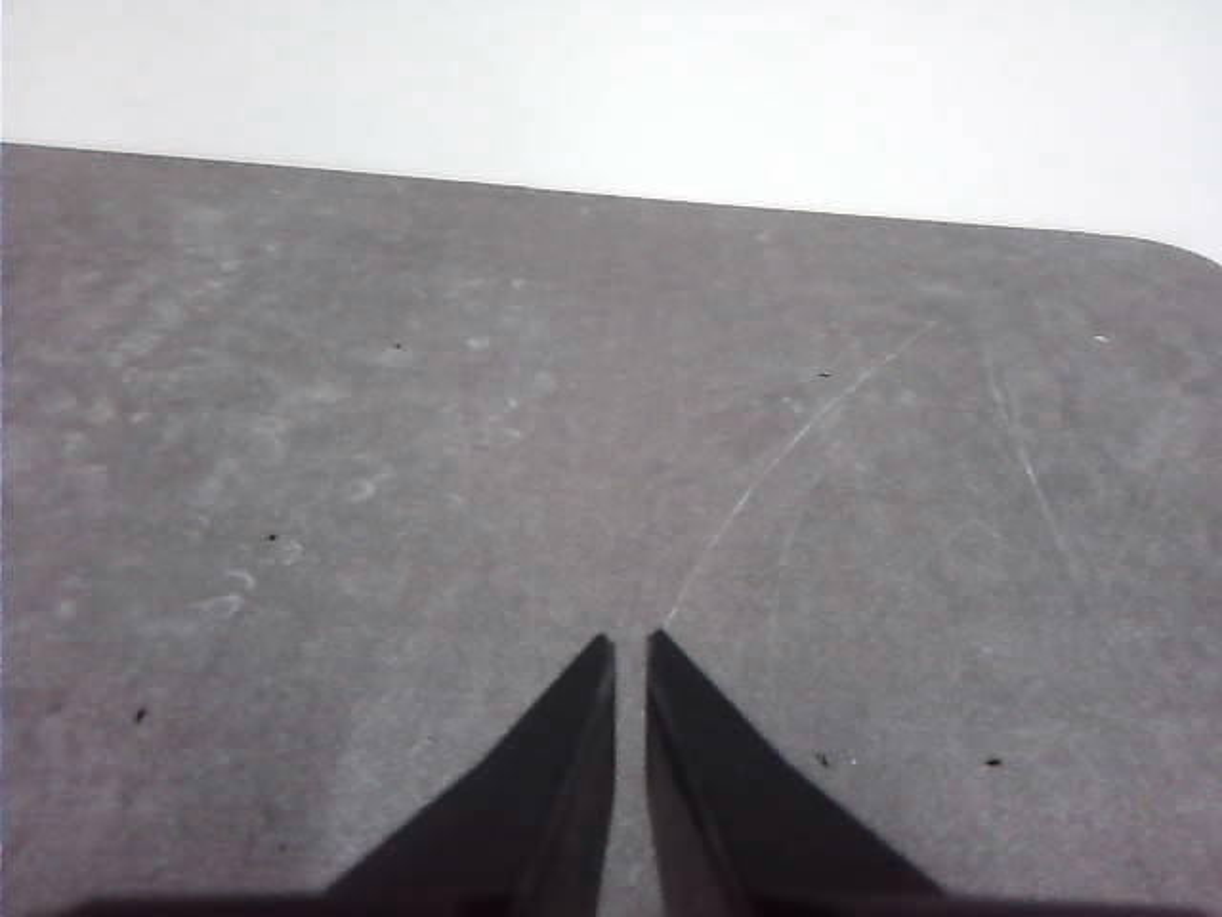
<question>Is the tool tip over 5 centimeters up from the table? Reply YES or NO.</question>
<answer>YES</answer>
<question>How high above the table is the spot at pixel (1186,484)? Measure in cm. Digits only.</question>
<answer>0.0</answer>
